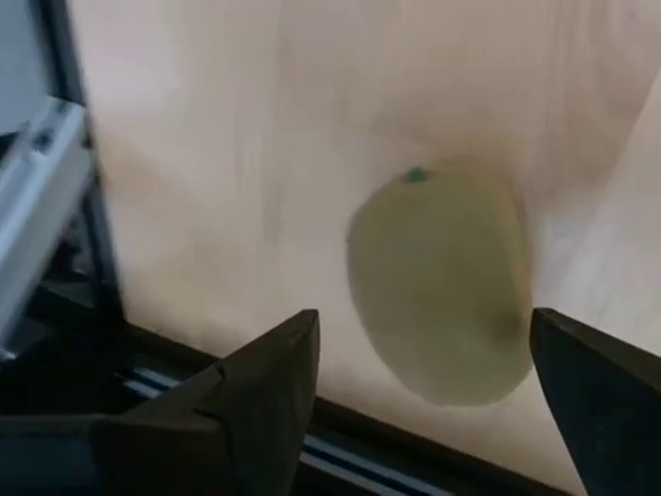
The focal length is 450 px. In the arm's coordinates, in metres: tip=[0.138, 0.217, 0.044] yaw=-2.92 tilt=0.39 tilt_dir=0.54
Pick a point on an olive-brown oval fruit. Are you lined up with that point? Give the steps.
Olive-brown oval fruit: at (441, 281)
Spot straight below the gripper: (435, 303)
Offset right in the picture ≈ 0.001 m
Offset up in the picture ≈ 0.005 m
Picture right, in the arm's axes = (cos(yaw), sin(yaw)) = (cos(-2.92), sin(-2.92)) = (-0.976, -0.220)
Picture up, in the arm's axes = (-sin(yaw), cos(yaw)) = (0.220, -0.976)
Move = offset right * picture right + offset up * picture up = 0.001 * (-0.976, -0.220) + 0.005 * (0.220, -0.976) = (0.000, -0.005) m
New position = tip + move = (0.138, 0.217) + (0.000, -0.005) = (0.138, 0.212) m
Distance to move = sqrt(0.000^2 + (-0.005)^2) = 0.005 m
Lined up (within 0.02 m)? 0.005 < 0.02, so yes
